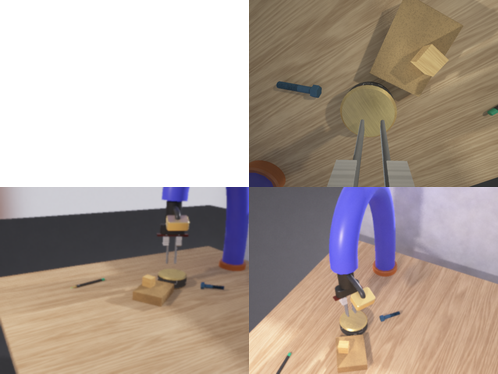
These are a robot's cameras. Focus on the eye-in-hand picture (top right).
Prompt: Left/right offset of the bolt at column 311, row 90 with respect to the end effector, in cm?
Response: 9.4 cm to the left, roughly.

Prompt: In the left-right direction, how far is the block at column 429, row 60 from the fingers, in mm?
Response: That's 64 mm to the right.

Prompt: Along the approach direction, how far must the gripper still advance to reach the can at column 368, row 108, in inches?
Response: That'd be 1.2 in.

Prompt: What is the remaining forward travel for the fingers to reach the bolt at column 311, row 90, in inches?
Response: About 2.0 in along the axis.

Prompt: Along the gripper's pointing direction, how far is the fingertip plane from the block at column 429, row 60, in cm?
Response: Roughly 1.7 cm.

